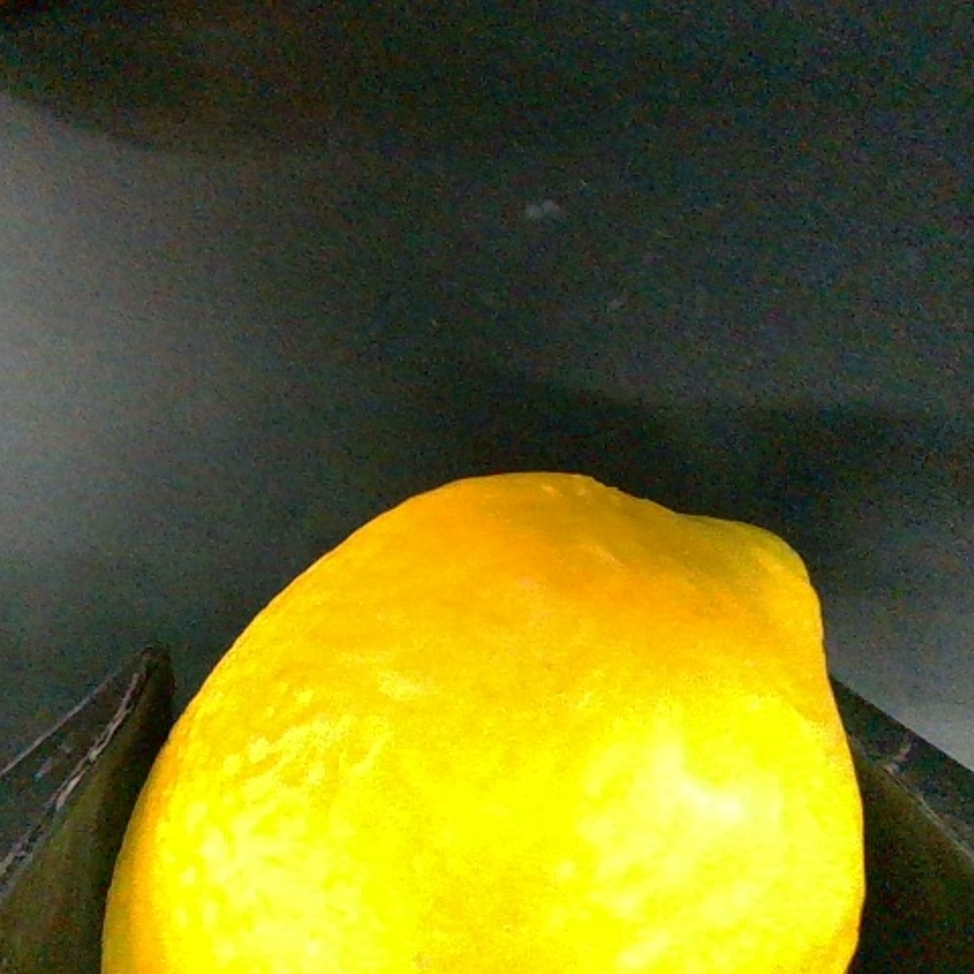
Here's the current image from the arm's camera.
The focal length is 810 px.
[request] What distance lies between the lemon and the tips of the gripper? Use cm. Round it. Return JSON.
[reply] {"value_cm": 4}
